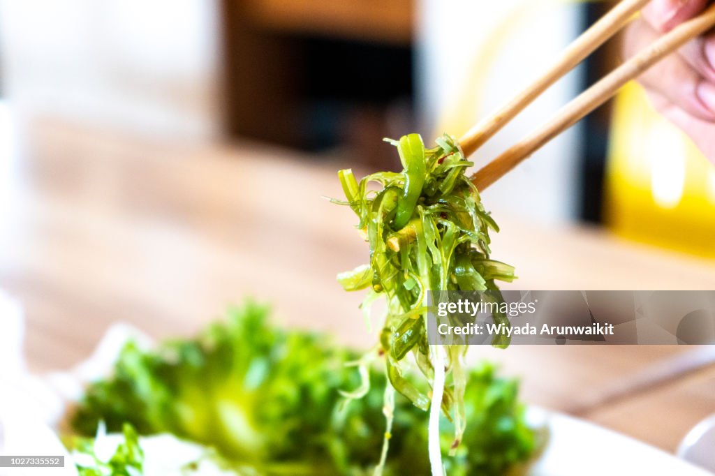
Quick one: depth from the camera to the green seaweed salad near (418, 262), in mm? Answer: About 341 millimetres
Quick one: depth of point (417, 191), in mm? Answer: About 340 millimetres
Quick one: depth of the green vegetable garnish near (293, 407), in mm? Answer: About 438 millimetres
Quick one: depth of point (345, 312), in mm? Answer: About 565 millimetres
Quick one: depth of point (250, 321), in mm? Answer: About 478 millimetres
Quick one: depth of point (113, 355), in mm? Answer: About 474 millimetres
